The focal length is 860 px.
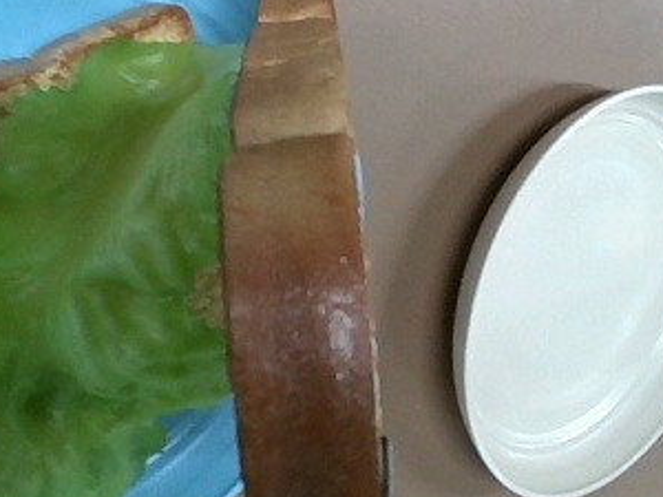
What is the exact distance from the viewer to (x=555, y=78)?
36.1 cm

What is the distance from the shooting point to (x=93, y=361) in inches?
7.72

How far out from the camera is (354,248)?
0.378ft

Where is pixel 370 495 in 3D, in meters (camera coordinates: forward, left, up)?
(0.120, -0.005, -0.033)

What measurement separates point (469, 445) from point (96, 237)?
0.831 feet

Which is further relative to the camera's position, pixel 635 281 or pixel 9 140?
pixel 635 281

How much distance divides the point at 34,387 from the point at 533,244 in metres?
0.231

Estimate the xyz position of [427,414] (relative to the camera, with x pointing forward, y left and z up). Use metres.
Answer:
(0.376, -0.042, -0.071)

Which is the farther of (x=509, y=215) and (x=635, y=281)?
(x=635, y=281)

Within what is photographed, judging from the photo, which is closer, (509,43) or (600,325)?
(509,43)

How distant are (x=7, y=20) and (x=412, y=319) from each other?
0.197 m

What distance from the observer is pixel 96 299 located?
19.3 centimetres

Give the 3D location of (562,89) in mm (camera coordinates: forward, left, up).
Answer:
(365, -101, 69)

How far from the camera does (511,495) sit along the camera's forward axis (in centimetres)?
43.2

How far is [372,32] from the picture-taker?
29.7cm

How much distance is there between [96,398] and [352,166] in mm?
115

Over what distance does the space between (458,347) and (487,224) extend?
51mm

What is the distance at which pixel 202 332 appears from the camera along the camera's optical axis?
193mm

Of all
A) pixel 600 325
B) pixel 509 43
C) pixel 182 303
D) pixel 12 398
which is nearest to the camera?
pixel 182 303

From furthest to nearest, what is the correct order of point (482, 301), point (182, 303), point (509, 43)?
point (482, 301) → point (509, 43) → point (182, 303)

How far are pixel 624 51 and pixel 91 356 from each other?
0.946ft

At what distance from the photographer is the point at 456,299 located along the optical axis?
0.365 meters

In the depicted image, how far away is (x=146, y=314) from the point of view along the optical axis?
192 mm
